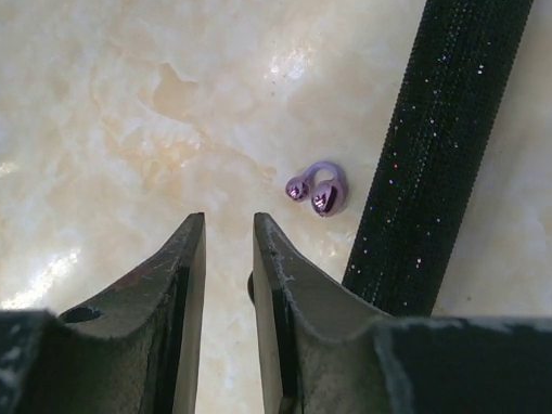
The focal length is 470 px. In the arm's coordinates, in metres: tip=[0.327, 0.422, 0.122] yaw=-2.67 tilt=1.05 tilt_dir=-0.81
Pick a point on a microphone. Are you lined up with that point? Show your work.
Microphone: pixel (445, 121)
Spot straight below the gripper: (320, 218)
Gap right in the picture: about 0.062 m
Gap up in the picture: about 0.037 m
Picture right, in the arm's axes = (cos(yaw), sin(yaw)) = (cos(-2.67), sin(-2.67)) = (-0.891, -0.454)
Picture up, in the arm's axes = (-sin(yaw), cos(yaw)) = (0.454, -0.891)
Move = gap right * picture right + gap up * picture up = 0.062 * (-0.891, -0.454) + 0.037 * (0.454, -0.891) = (-0.038, -0.061) m
Goal = tip + move = (0.327, 0.422) + (-0.038, -0.061) = (0.289, 0.361) m
Length of the move = sqrt((-0.038)^2 + (-0.061)^2) = 0.072 m
Lined up (within 0.02 m)? 0.072 >= 0.02, so no
